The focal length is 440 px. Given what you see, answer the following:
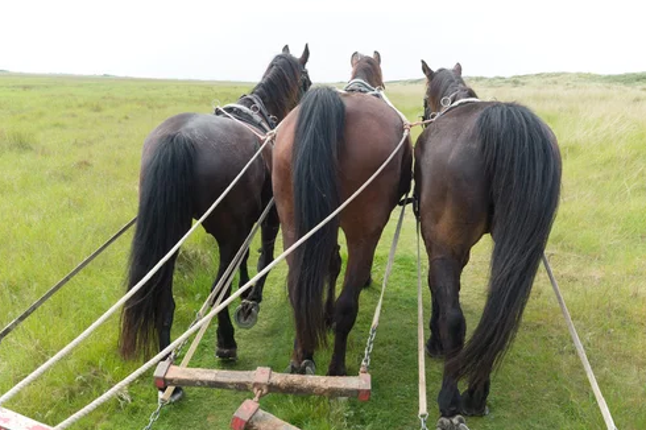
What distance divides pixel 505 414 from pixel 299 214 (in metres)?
1.89

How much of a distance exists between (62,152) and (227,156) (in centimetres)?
867

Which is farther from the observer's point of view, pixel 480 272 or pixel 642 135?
pixel 642 135

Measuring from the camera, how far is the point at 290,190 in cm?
290

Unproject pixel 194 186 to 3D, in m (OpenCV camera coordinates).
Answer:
(-0.90, -0.20, 3.07)

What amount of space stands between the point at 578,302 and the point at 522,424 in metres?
1.81

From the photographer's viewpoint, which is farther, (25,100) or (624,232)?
(25,100)

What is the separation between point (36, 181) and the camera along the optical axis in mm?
7477

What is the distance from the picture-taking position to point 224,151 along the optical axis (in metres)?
3.20

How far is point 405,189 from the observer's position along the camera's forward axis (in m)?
3.19

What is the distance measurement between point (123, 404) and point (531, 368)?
9.73ft

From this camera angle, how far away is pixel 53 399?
2.83 meters

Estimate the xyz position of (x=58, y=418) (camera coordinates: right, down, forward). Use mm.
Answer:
(-1667, 1285, 2736)

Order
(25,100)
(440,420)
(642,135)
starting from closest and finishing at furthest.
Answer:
(440,420) < (642,135) < (25,100)

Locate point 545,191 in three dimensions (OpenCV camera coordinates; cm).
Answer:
(115, -12, 228)

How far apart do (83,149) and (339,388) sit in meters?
10.4

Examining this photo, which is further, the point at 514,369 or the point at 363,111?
the point at 514,369

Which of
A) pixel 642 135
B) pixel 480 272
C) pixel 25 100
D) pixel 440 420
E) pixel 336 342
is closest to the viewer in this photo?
pixel 440 420

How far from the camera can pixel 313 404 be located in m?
2.77

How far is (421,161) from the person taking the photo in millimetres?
2711

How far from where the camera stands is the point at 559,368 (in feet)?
10.9

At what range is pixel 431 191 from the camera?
8.38 ft

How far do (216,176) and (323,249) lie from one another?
1.00 meters
